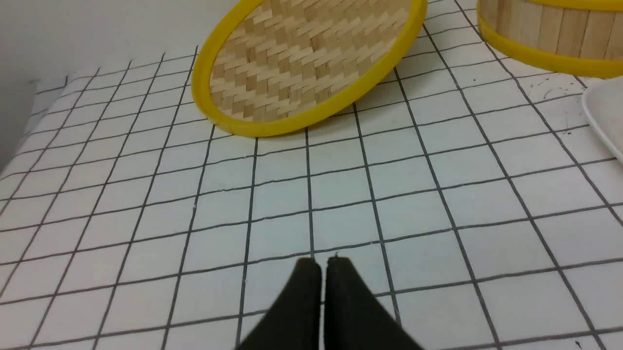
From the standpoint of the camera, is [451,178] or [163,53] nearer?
[451,178]

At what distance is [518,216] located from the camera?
0.286 metres

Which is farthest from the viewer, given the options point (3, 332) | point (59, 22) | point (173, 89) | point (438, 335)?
point (59, 22)

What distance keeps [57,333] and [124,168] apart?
0.557ft

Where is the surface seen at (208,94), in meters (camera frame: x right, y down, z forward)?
(-0.112, -0.092, 0.469)

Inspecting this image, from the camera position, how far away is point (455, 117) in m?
0.373

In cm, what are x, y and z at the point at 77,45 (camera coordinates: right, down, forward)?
(-31.7, -18.1, 59.3)

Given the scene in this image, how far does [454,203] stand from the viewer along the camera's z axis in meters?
0.304

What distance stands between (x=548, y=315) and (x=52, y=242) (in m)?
0.361

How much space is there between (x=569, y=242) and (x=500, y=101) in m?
0.154

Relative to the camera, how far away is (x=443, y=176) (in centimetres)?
32.5

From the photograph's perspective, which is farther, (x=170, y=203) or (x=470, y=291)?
(x=170, y=203)

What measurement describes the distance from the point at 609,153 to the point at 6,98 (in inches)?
27.07

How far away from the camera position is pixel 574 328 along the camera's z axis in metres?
0.227

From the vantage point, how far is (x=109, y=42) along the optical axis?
59.3 cm

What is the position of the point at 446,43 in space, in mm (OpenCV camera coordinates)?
(140, -145, 466)

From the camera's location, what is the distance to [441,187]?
31.7cm

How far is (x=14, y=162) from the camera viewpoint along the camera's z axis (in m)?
0.467

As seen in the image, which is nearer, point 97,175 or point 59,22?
point 97,175

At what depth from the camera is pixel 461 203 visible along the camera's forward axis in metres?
0.303

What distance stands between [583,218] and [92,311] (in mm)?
326

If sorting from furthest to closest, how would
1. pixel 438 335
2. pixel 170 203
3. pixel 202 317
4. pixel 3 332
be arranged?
pixel 170 203
pixel 3 332
pixel 202 317
pixel 438 335

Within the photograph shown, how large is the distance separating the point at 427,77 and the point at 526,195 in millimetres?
174
